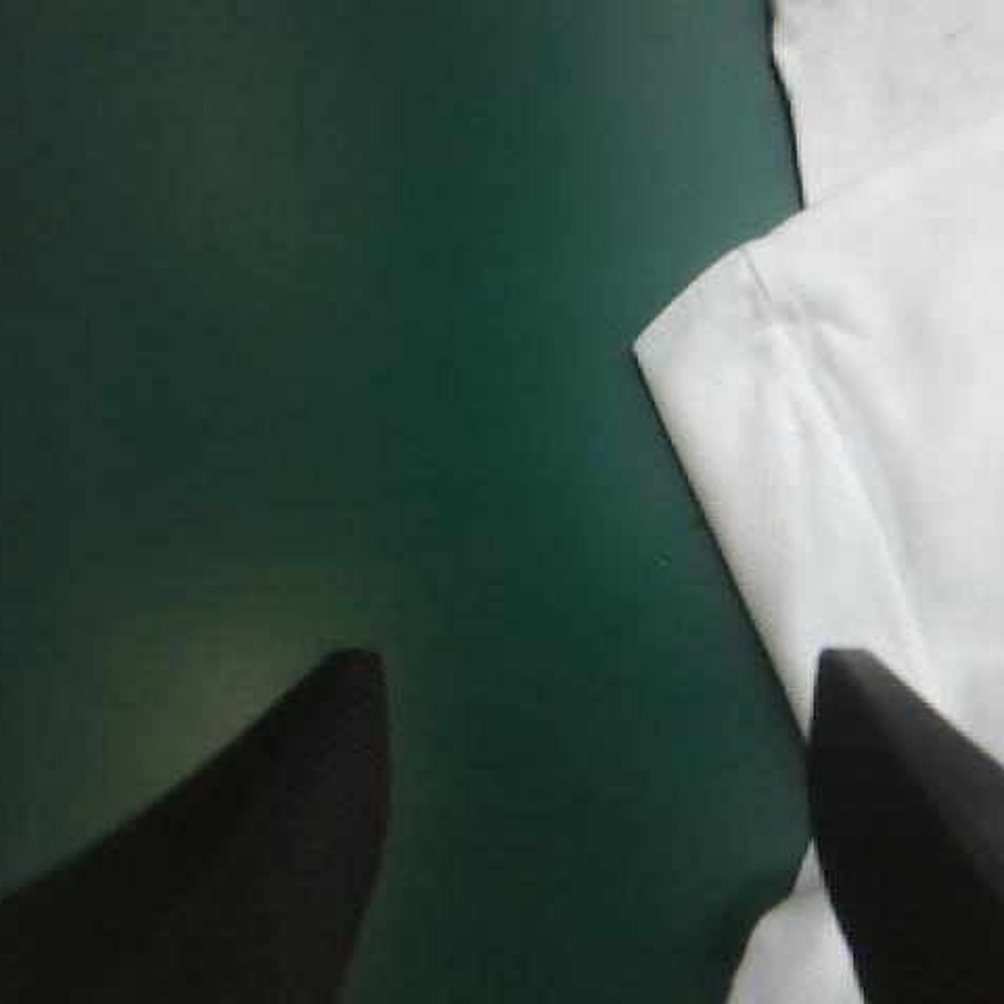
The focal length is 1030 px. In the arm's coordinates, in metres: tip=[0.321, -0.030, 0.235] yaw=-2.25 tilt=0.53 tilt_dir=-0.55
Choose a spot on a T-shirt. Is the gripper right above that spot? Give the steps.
T-shirt: pixel (969, 402)
Spot straight below the gripper: (651, 662)
Offset right in the picture ≈ 0.085 m
Offset up in the picture ≈ 0.063 m
Picture right, in the arm's axes = (cos(yaw), sin(yaw)) = (cos(-2.25), sin(-2.25)) = (-0.628, -0.778)
Picture up, in the arm's axes = (-sin(yaw), cos(yaw)) = (0.778, -0.628)
Move = offset right × picture right + offset up × picture up = 0.085 × (-0.628, -0.778) + 0.063 × (0.778, -0.628) = (-0.004, -0.106) m
Target = tip + move = (0.321, -0.030) + (-0.004, -0.106) = (0.317, -0.136) m
Length of the move = √((-0.004)² + (-0.106)²) = 0.106 m
Lined up (within 0.02 m)? 0.106 ≥ 0.02, so no
